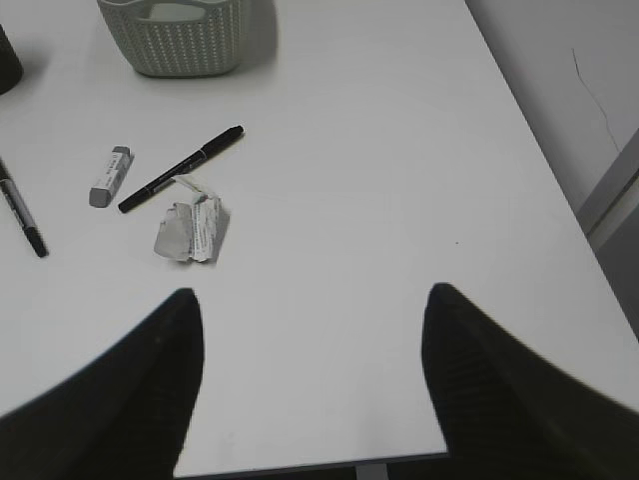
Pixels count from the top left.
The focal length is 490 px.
To get the pen holder @ column 178, row 39 straight ahead of the gripper, up or down in its camera view?
A. down
B. up
Answer: B
how much left or right till im lined up with the pen holder @ column 178, row 39
A. right 0.127 m
B. left 0.127 m
Answer: B
